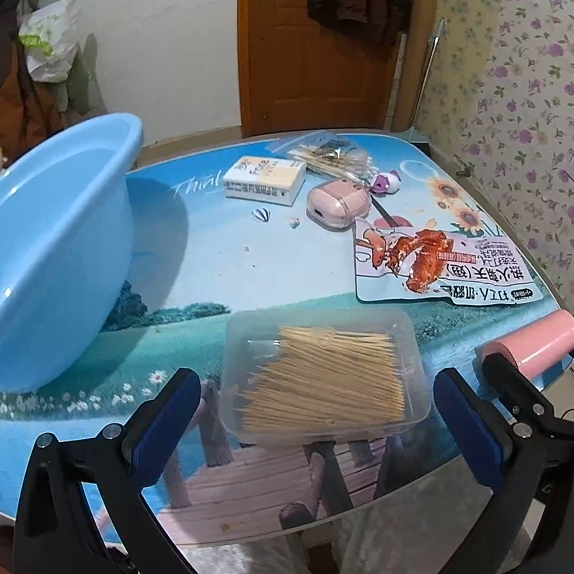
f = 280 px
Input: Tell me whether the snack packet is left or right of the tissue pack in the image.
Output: right
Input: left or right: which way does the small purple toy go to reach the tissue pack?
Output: left
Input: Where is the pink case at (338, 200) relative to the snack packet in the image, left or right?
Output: left
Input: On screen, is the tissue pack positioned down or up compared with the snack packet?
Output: up
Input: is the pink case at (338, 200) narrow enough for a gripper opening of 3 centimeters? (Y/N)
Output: N
